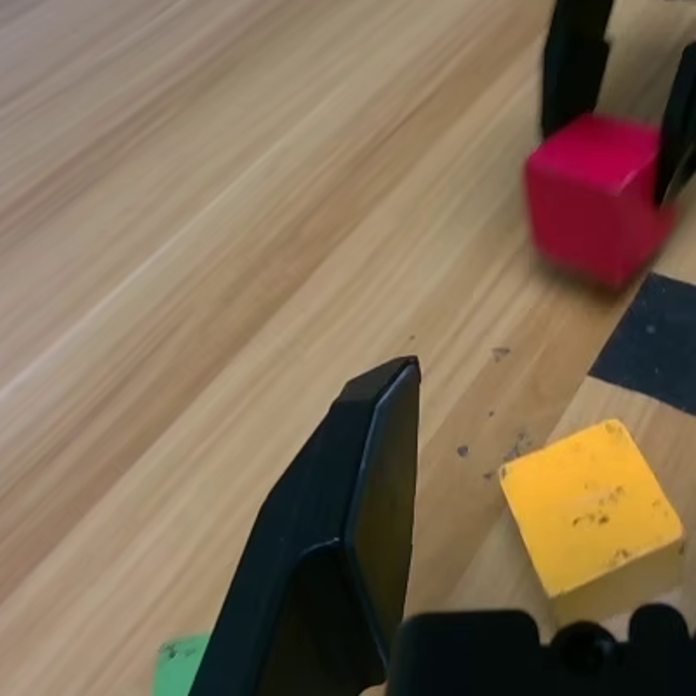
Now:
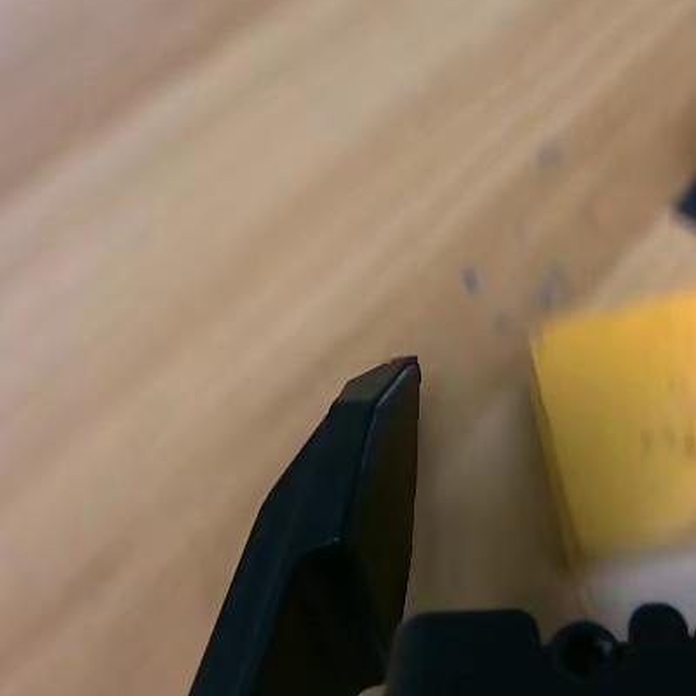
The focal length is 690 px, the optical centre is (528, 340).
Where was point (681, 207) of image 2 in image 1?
[597, 375]
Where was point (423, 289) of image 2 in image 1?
[431, 462]
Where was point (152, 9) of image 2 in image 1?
[216, 305]
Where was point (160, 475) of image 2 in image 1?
hidden
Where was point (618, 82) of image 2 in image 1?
[541, 296]
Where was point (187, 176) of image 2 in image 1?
[257, 416]
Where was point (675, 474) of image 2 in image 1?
[597, 538]
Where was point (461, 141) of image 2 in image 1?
[442, 357]
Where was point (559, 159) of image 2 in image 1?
[509, 356]
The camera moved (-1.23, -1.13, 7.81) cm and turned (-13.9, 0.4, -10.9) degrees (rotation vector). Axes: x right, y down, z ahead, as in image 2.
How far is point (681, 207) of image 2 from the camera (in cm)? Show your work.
In image 1: (597, 375)
Lens distortion: small
With the camera's turn undone = (597, 375) rotated by (13.9, -0.4, 10.9) degrees = (601, 219)
Shift in x = 601 − 681 = -80 px
Pixels from centre = 601 − 528 = 73 px
Depth = (focal length × move right − pixels from centre × move ahead) / shift = (690 × (-1.23) − 73 × 7.81) / (-80) = (-848.7 − 570.13) / (-80) = -1418.83 / (-80) = 17.7 cm
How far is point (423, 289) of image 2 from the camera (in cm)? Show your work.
In image 1: (431, 462)
Lens distortion: small
With the camera's turn undone = (431, 462) rotated by (13.9, -0.4, 10.9) degrees = (422, 274)
Shift in y = 274 − 289 = -15 px
Pixels from centre = 274 − 340 = -66 px
Depth = (focal length × move down − pixels from centre × move ahead) / shift = (690 × (-1.13) − (-66) × 7.81) / (-15) = (-779.7 − (-515.46)) / (-15) = -264.24 / (-15) = 17.6 cm
